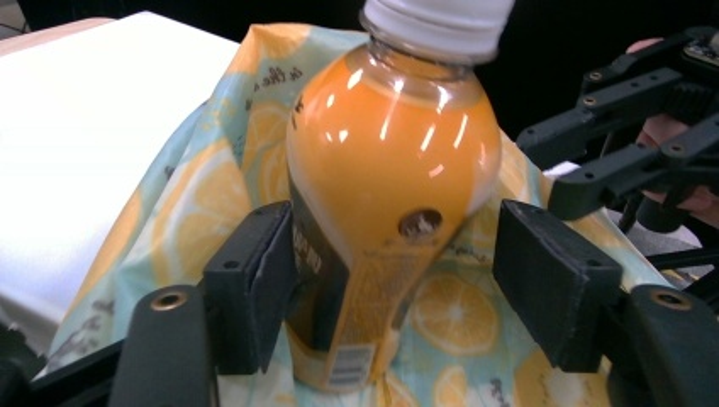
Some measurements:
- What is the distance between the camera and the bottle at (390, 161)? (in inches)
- 2.7 inches.
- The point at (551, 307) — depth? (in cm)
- 7.8 centimeters.
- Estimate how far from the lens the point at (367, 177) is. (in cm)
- 7.4 centimeters.
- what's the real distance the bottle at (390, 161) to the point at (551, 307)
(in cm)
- 4.8 centimeters.
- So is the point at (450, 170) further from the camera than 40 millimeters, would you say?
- Yes.
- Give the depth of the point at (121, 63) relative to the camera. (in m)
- 0.326 meters.
